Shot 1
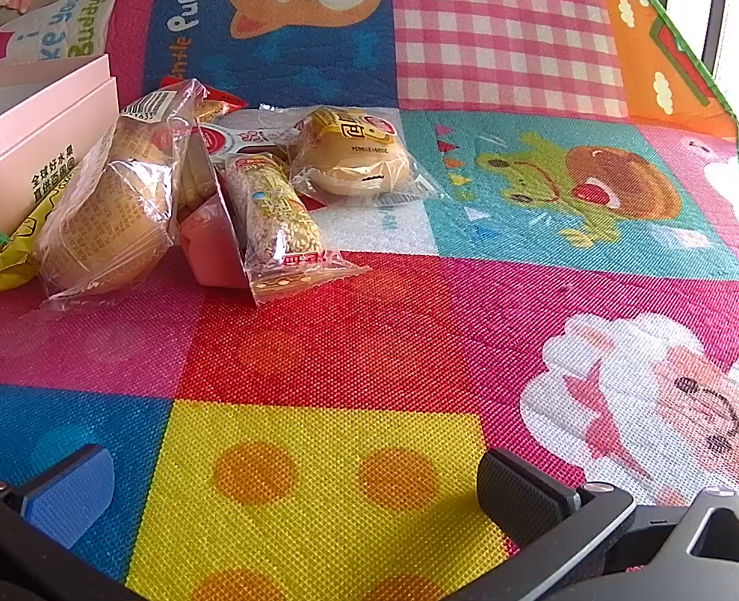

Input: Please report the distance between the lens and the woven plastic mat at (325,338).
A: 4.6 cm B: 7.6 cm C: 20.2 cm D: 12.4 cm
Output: C
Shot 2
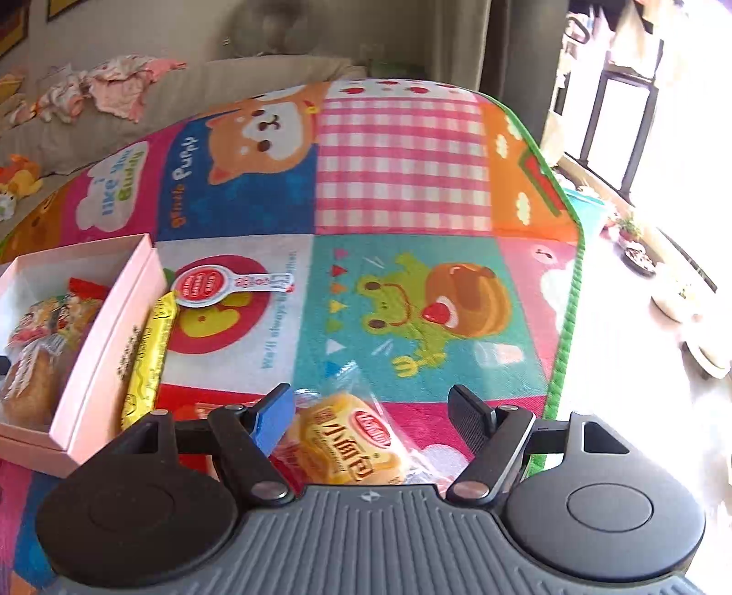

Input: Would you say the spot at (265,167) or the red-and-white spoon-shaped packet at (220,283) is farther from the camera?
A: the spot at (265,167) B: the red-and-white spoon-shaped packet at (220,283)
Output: A
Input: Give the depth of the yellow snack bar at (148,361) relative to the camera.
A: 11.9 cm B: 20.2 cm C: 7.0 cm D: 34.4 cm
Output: B
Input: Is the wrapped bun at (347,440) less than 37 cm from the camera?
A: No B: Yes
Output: B
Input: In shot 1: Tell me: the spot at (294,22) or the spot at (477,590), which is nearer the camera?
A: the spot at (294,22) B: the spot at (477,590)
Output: B
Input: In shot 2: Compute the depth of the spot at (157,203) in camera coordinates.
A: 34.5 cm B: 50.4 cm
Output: A
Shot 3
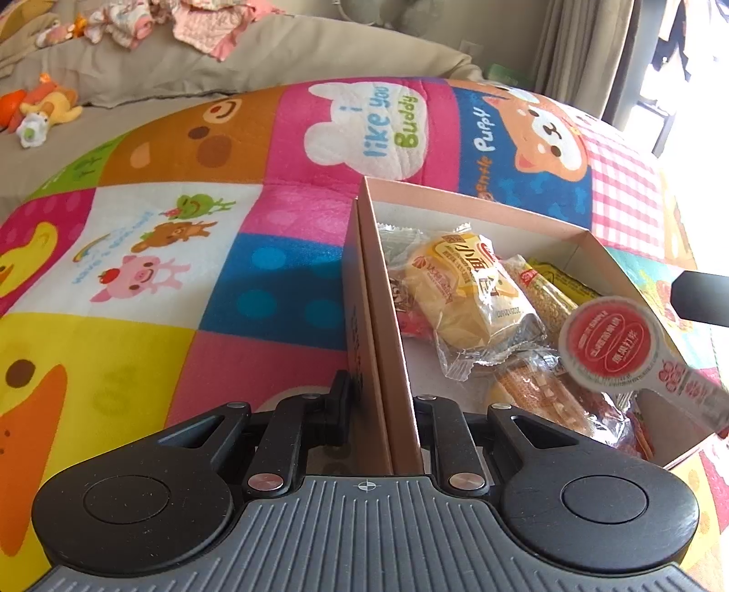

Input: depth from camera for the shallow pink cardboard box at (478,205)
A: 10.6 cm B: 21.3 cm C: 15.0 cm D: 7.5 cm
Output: B
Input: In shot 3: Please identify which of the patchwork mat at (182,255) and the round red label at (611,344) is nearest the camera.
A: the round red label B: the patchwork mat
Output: A
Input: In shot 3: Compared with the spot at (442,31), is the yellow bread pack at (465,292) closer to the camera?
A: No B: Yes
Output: B
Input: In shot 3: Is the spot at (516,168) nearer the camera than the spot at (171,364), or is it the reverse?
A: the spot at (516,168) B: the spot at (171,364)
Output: B
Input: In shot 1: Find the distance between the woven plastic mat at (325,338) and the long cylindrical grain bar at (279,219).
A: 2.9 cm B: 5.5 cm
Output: B
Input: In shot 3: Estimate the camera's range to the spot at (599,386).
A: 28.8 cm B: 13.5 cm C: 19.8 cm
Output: B
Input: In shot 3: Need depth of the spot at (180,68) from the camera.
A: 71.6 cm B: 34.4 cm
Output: A
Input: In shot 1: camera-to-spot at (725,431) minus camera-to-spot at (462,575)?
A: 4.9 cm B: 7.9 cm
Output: A
